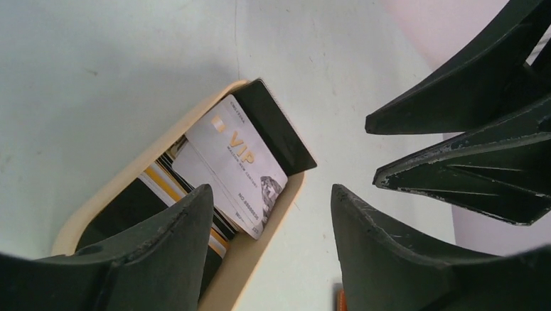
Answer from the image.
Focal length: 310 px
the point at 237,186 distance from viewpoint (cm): 22
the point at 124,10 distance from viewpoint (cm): 21
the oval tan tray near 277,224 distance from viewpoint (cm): 23
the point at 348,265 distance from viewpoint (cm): 11
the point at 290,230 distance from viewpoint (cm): 30
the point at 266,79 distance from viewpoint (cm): 31
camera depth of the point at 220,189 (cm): 21
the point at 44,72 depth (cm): 17
